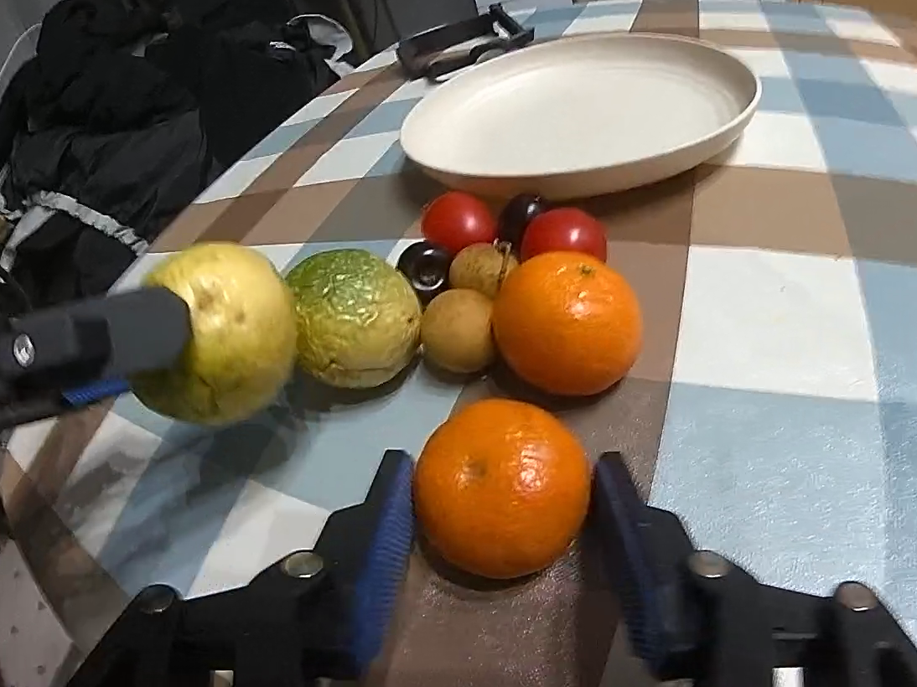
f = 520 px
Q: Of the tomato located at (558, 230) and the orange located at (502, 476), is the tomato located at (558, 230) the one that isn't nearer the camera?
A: yes
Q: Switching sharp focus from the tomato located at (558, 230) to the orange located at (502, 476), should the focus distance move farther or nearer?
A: nearer
